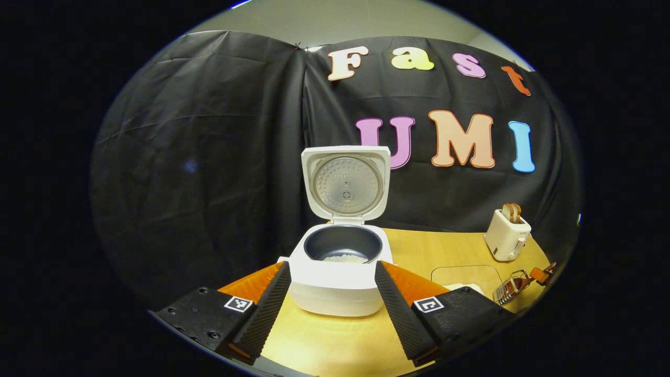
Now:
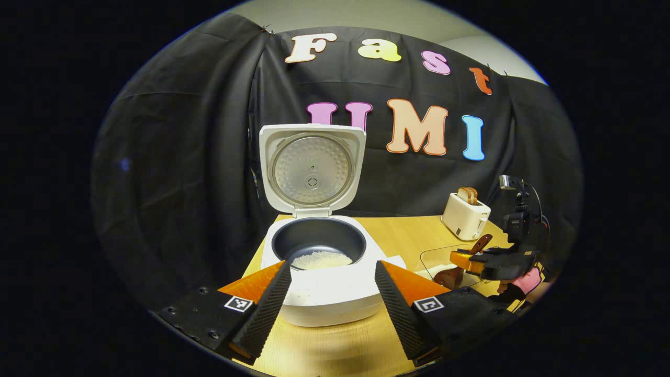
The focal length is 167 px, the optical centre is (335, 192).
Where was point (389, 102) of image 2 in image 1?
[431, 115]
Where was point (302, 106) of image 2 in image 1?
[351, 122]
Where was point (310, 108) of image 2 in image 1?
[358, 124]
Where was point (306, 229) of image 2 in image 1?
[336, 234]
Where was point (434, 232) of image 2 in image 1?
[471, 250]
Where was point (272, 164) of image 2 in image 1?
[313, 180]
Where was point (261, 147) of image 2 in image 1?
[304, 166]
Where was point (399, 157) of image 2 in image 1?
[446, 171]
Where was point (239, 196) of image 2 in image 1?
[297, 202]
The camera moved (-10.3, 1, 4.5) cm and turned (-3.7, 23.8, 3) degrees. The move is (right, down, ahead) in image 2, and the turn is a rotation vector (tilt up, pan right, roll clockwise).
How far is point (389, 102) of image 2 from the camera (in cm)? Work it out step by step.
Same point in image 1: (431, 115)
Lens distortion: too large to triangulate
Depth by eye ≈ 62.0 cm
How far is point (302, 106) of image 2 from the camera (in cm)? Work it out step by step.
Same point in image 1: (351, 122)
Lens distortion: too large to triangulate
Depth by eye ≈ 67.3 cm
